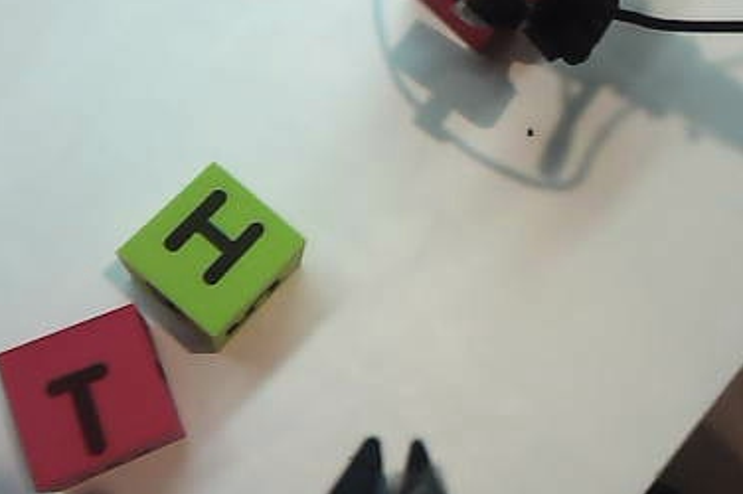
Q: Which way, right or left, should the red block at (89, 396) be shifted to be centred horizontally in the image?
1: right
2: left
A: 1: right
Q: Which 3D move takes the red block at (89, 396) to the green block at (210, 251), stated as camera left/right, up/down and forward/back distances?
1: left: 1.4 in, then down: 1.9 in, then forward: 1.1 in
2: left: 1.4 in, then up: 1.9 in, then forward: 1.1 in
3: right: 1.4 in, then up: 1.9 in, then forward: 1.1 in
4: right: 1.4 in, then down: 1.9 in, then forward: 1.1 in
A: 3: right: 1.4 in, then up: 1.9 in, then forward: 1.1 in
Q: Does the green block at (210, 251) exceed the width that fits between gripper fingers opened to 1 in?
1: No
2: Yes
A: 2: Yes
